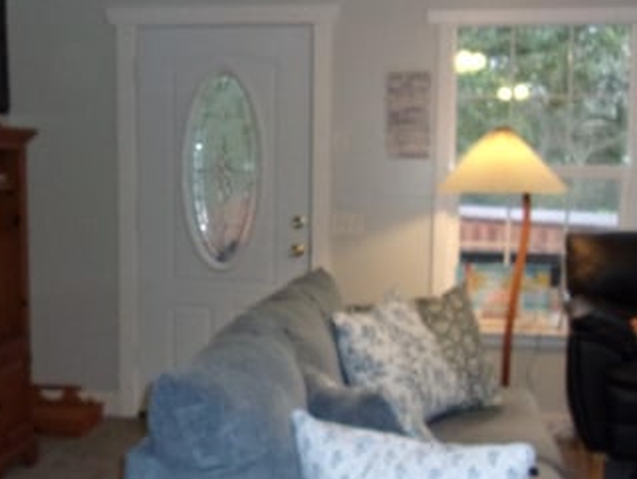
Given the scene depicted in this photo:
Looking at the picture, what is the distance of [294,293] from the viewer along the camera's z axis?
305 centimetres

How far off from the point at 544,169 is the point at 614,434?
3.60ft

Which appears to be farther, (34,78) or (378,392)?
(34,78)

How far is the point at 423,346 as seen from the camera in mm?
3132

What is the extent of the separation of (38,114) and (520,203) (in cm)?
244

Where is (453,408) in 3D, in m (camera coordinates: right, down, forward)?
(0.44, 0.56, 3.20)

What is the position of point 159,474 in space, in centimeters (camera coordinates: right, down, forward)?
(-30, 45, 183)

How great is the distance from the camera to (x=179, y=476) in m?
1.83

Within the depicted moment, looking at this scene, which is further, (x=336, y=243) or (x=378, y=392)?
(x=336, y=243)

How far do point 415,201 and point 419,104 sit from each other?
46 cm

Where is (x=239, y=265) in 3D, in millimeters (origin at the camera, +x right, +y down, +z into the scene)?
(-397, 130, 4828)

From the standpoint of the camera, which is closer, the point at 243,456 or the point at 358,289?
the point at 243,456

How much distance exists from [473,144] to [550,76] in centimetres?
47

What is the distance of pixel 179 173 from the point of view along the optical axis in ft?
15.8

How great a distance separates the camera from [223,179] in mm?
4827

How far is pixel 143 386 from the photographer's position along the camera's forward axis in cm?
492

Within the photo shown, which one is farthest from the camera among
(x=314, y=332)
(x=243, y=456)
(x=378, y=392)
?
(x=314, y=332)

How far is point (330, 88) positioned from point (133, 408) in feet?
6.21

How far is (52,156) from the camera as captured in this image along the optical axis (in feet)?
16.0

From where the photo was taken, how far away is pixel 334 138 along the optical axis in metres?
4.72

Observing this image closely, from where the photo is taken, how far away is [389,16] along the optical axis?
15.2ft

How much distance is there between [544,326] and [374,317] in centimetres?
185

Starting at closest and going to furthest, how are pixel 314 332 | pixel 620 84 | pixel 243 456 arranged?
pixel 243 456 < pixel 314 332 < pixel 620 84
